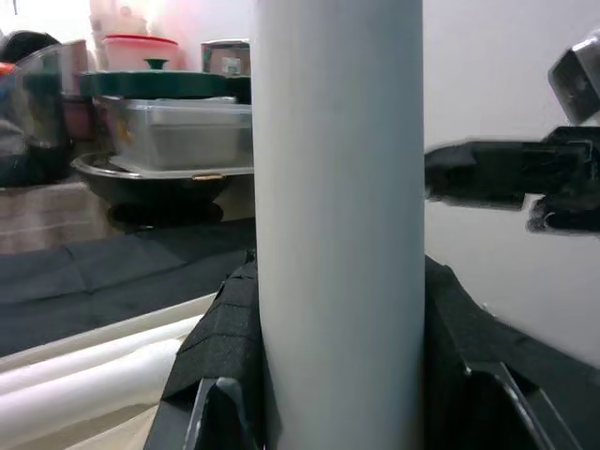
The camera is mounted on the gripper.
### How far into the scene is the spot at (278, 397), counting from the camera (mm)? Digits only.
67

### The spot at (425, 320) is how far from the camera (mm)? Digits only.
72

### Is the leg at (337, 234) less than 30 millimetres away from where the picture was taken?
No.

